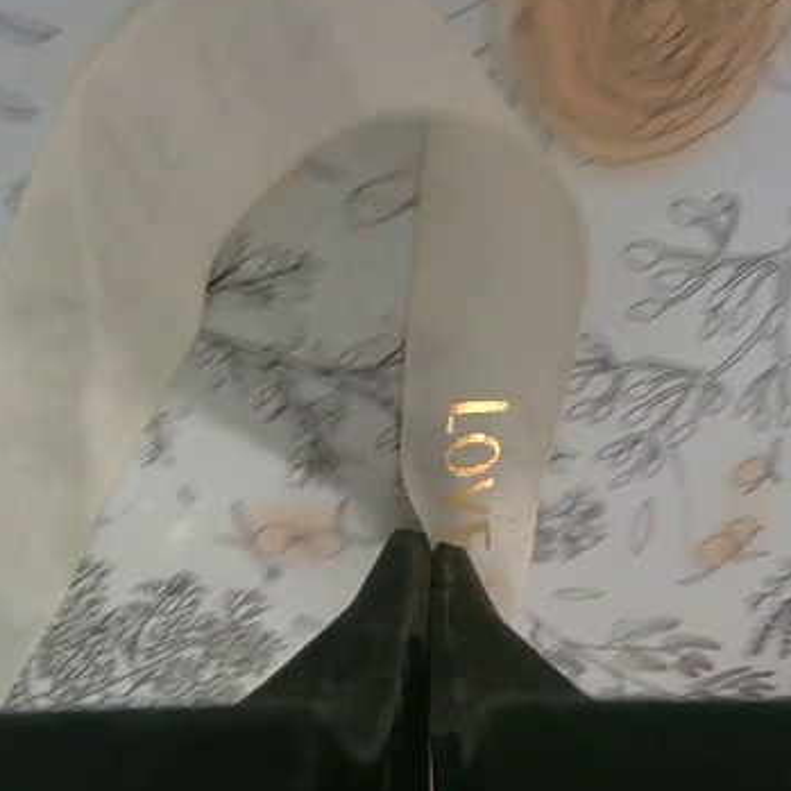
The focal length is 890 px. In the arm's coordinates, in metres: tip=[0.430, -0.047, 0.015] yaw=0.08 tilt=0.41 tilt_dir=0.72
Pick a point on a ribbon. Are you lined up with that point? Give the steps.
Ribbon: pixel (139, 282)
Where the gripper would land: (421, 539)
Gap right in the picture ≈ -0.037 m
Gap up in the picture ≈ 0.055 m
Picture right, in the arm's axes = (cos(yaw), sin(yaw)) = (cos(0.08), sin(0.08)) = (0.997, 0.080)
Picture up, in the arm's axes = (-sin(yaw), cos(yaw)) = (-0.080, 0.997)
Move = gap right * picture right + gap up * picture up = -0.037 * (0.997, 0.080) + 0.055 * (-0.080, 0.997) = (-0.041, 0.052) m
Target = tip + move = (0.430, -0.047) + (-0.041, 0.052) = (0.389, 0.005) m
Distance to move = sqrt((-0.041)^2 + 0.052^2) = 0.066 m
Lined up (within 0.02 m)? 0.066 >= 0.02, so no
